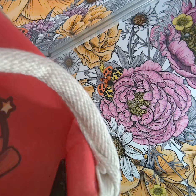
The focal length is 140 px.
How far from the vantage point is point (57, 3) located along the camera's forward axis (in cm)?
37.4

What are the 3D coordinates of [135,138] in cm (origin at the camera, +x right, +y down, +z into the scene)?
(16.5, 17.6, 72.6)

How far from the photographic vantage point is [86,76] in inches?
28.34

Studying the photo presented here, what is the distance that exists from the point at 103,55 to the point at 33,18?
37.4 centimetres

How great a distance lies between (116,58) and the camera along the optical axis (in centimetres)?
67.9

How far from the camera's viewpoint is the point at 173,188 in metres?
0.727

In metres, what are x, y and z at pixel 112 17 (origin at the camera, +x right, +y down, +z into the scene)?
(0.058, -0.330, 0.621)

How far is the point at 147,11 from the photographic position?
62.3cm

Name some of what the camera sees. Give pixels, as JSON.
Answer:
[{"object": "white rope handle", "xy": [69, 87]}]

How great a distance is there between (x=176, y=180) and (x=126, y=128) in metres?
0.281

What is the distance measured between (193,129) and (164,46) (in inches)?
13.15

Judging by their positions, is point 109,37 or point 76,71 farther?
point 76,71

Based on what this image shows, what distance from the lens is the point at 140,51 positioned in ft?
2.153

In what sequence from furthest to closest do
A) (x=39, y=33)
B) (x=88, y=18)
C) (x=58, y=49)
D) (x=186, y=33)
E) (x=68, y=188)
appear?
(x=58, y=49), (x=186, y=33), (x=88, y=18), (x=39, y=33), (x=68, y=188)

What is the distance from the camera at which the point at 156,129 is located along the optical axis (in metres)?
0.700

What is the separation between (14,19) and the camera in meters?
0.345

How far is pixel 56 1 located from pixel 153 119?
0.587 meters

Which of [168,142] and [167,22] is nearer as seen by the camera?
[167,22]
